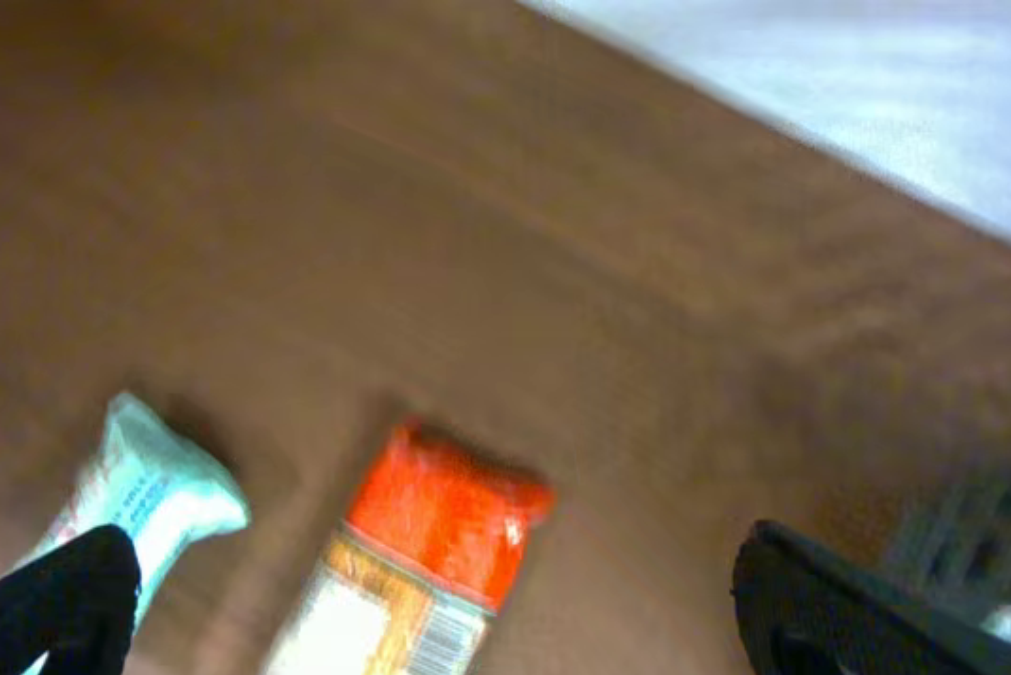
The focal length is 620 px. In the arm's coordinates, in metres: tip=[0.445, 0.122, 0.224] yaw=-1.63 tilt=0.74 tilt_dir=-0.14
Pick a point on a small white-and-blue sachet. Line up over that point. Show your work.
Small white-and-blue sachet: pixel (150, 494)
Where the gripper would land: (419, 529)
Gap right in the image ≈ -0.122 m
Gap up in the image ≈ 0.014 m
Image right, in the arm's axes = (cos(yaw), sin(yaw)) = (cos(-1.63), sin(-1.63)) = (-0.059, -0.998)
Image up, in the arm's axes = (-sin(yaw), cos(yaw)) = (0.998, -0.059)
Move = gap right × image right + gap up × image up = -0.122 × (-0.059, -0.998) + 0.014 × (0.998, -0.059) = (0.021, 0.121) m
Target = tip + move = (0.445, 0.122) + (0.021, 0.121) = (0.466, 0.243) m
Length of the move = √(0.021² + 0.121²) = 0.123 m
Lined up already (within 0.02 m)? 0.123 ≥ 0.02, so no
